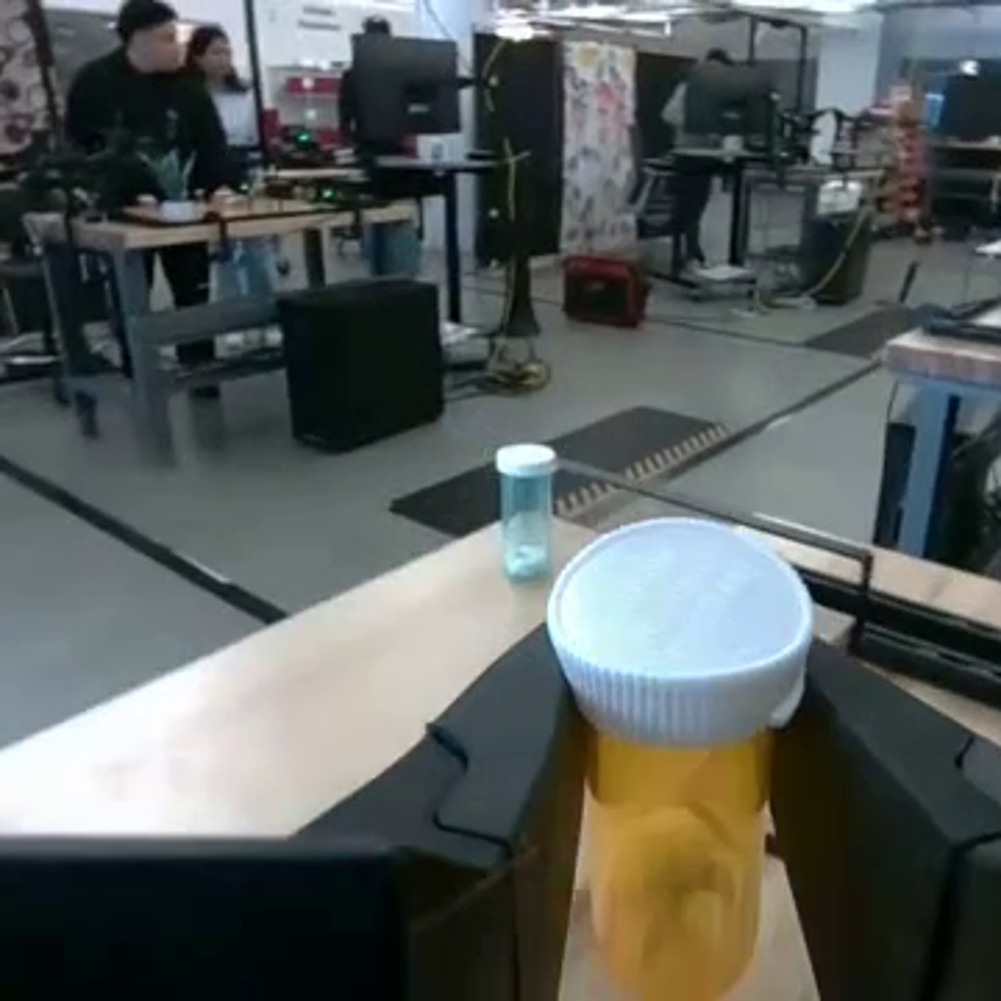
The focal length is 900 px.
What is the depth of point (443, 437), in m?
3.440
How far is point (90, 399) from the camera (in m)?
3.617
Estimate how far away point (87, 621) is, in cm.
221.6
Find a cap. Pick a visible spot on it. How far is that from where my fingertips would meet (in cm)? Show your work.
Where the fingertips would meet: pixel (686, 665), depth ~ 11.0 cm
Cap: pixel (682, 607), depth ~ 9.0 cm
Ahead = object depth - fingertip depth = 9.0 - 11.0 = -2.0 cm
Right of the fingertips ~ -0.2 cm
Down from the fingertips ~ -0.9 cm
Distance = sqrt(ahead**2 + right**2 + down**2) = sqrt((-2.0)**2 + (-0.2)**2 + (-0.9)**2) = 2.2 cm
